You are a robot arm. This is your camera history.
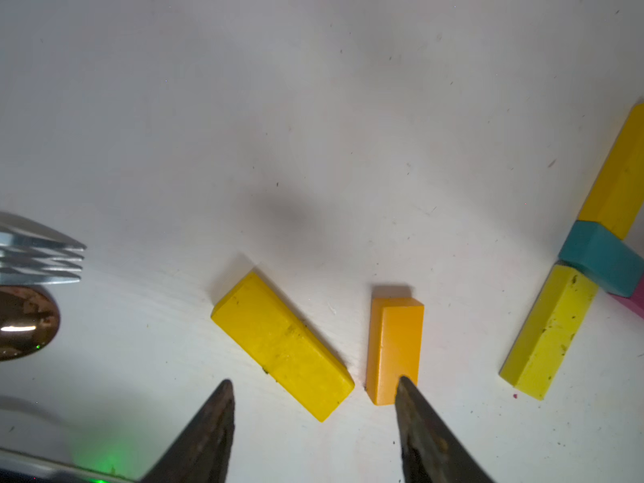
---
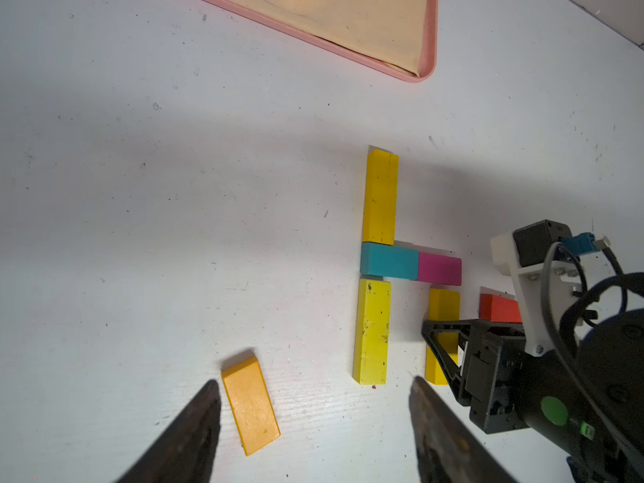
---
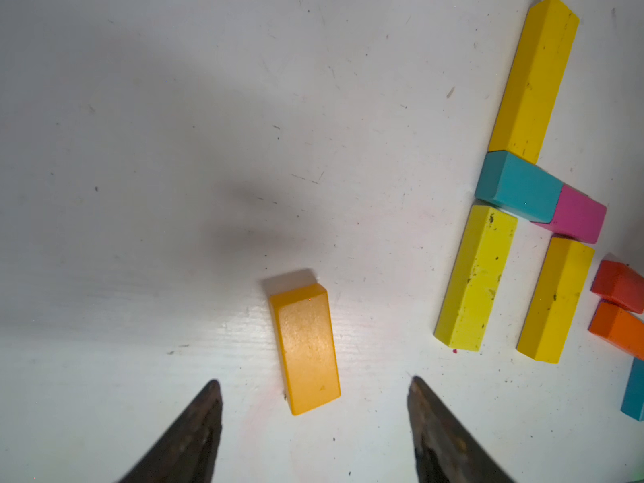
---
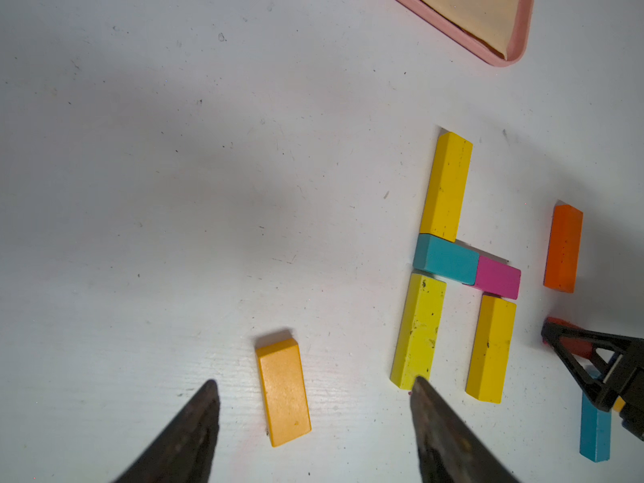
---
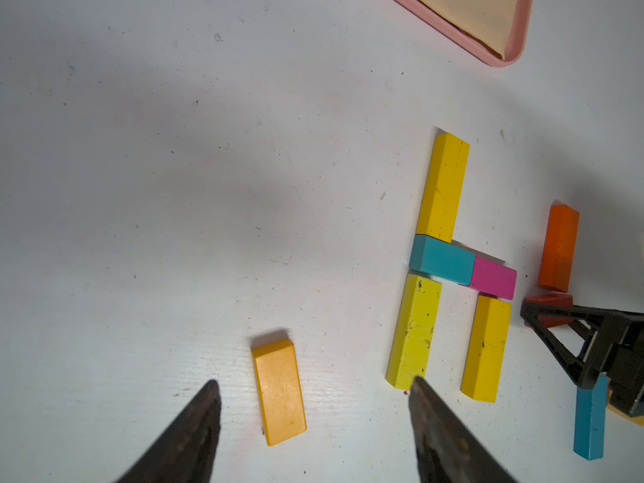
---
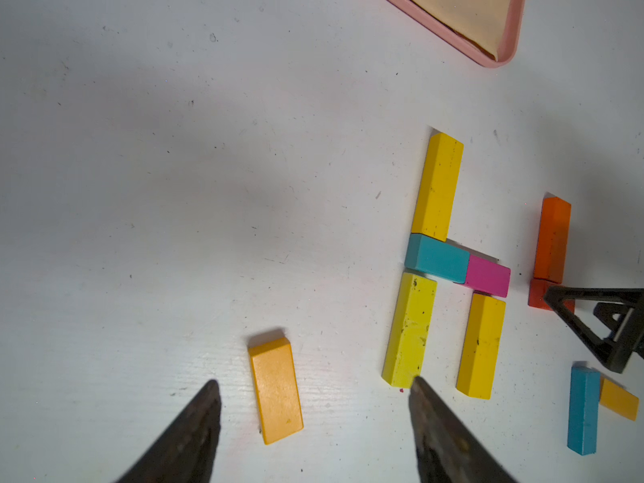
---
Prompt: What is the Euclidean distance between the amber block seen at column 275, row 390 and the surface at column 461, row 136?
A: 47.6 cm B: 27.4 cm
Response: B

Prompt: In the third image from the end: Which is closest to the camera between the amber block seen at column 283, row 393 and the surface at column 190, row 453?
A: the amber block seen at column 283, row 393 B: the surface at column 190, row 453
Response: B

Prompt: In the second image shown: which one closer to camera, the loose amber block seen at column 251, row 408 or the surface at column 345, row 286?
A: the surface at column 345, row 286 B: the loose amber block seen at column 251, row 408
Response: B

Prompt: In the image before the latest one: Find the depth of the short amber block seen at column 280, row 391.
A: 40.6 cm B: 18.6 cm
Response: B

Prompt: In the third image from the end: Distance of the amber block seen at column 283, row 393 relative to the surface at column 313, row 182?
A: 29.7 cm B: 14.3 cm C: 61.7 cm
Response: B

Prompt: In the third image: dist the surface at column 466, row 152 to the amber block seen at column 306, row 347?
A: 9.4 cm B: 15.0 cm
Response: B

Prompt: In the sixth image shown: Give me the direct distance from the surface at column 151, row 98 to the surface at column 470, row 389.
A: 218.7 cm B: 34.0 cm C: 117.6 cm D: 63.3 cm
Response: B

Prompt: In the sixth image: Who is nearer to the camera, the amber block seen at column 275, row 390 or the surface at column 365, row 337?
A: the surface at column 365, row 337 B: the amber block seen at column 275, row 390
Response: B

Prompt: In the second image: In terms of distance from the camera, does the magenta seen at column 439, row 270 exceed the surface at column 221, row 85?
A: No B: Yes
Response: B

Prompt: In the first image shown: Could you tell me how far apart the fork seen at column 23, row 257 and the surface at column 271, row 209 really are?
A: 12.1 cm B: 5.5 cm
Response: A

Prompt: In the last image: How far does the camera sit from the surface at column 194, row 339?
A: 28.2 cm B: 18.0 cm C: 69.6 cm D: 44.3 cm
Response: B

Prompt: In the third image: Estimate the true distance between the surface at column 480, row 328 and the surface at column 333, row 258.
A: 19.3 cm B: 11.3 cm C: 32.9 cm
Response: B

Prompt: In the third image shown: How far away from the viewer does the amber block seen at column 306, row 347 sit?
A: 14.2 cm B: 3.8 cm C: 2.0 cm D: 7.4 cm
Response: A

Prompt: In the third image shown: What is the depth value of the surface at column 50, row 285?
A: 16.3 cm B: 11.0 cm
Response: B

